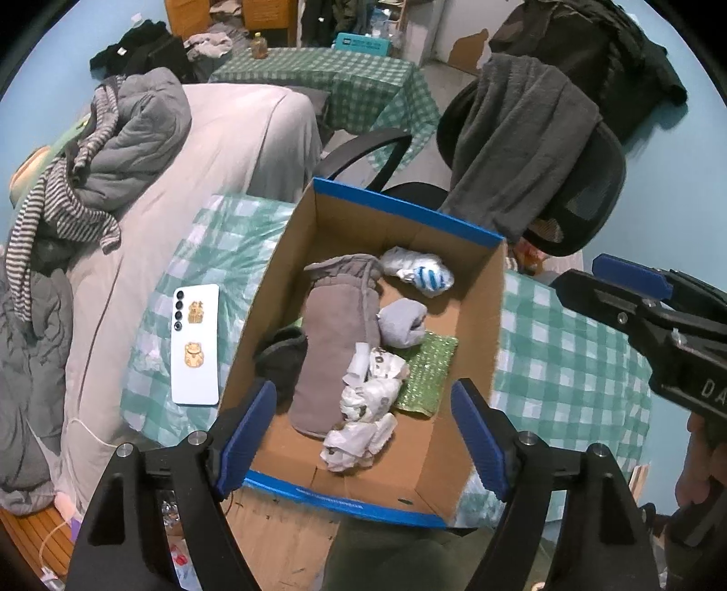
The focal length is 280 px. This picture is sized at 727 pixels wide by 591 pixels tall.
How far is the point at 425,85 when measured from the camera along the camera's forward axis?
1.257 metres

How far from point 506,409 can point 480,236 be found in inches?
9.29

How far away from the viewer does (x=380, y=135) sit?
55.3 centimetres

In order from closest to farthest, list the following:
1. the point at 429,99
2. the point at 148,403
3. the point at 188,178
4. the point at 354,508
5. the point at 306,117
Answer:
1. the point at 354,508
2. the point at 148,403
3. the point at 188,178
4. the point at 306,117
5. the point at 429,99

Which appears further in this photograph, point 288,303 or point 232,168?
point 232,168

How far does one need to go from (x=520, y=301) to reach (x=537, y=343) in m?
0.072

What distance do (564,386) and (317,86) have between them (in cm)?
157.5

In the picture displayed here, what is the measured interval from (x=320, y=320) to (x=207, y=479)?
22.8 cm

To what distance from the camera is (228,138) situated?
0.732 metres

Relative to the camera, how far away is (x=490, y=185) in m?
0.572

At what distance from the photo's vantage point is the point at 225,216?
377mm

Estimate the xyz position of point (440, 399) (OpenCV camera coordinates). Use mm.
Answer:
(97, 115, 320)

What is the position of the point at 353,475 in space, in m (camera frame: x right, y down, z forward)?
(-0.010, 0.202, 0.291)

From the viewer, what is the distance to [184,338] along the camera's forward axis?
1.027ft

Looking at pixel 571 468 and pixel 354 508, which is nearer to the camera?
pixel 571 468

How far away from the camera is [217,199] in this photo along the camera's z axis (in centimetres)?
38.4

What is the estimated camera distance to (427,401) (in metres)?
0.310

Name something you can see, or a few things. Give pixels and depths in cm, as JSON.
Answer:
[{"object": "box", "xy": [472, 328], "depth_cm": 30.3}]
